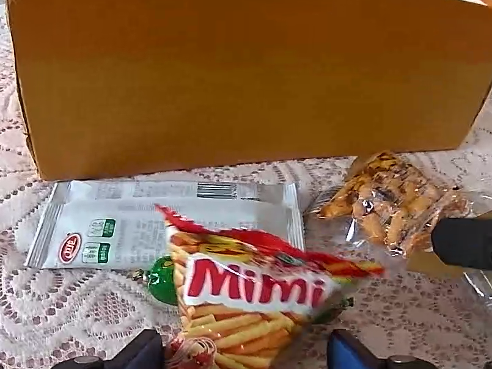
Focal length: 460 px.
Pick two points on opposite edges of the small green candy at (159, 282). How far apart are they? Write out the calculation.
Actual span ≈ 2.0 cm
Endpoints: (157, 259), (161, 302)
Apparent span = √((161 - 157)² + (302 - 259)²) = 43 px
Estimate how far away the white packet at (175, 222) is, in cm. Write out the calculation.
Actual span ≈ 13.9 cm
Endpoints: (35, 229), (302, 216)
Apparent span = √((302 - 35)² + (229 - 216)²) = 267 px
Depth = focal length × actual span / apparent span = 460 × 13.9 / 267 = 23.9 cm
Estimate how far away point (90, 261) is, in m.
0.205
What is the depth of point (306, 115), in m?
0.254
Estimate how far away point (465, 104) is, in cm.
27.7
